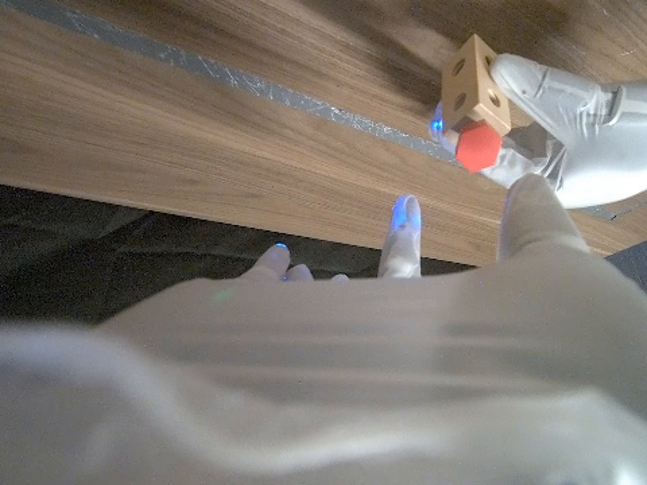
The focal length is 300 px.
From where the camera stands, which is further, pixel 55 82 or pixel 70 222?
pixel 70 222

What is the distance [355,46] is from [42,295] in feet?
1.445

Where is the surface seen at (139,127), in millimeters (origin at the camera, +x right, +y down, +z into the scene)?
(-189, -112, 357)

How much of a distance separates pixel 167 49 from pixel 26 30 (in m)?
0.097

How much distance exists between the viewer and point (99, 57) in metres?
0.296

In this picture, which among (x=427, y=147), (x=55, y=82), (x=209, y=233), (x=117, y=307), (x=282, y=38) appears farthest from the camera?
(x=209, y=233)

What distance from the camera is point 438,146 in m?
0.375

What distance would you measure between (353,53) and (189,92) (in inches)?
6.42

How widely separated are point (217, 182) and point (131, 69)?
0.493 ft

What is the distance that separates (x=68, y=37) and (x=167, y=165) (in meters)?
0.141

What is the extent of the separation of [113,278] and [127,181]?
0.390 feet

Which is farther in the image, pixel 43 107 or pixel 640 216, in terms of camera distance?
pixel 640 216

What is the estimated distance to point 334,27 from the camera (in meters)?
0.263

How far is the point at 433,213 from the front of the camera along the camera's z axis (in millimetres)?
512

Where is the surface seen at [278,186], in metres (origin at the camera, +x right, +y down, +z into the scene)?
(-0.060, -0.072, 0.442)

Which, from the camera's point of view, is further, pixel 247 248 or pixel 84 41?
pixel 247 248

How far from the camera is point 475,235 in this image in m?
0.580

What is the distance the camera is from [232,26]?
0.878ft

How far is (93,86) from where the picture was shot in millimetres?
319

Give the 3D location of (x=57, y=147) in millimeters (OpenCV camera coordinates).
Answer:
(-284, -95, 383)

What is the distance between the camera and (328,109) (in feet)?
1.095

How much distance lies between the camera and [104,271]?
1.454ft

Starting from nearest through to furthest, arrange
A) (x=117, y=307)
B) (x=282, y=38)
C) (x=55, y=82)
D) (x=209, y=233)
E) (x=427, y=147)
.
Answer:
(x=282, y=38) → (x=55, y=82) → (x=427, y=147) → (x=117, y=307) → (x=209, y=233)
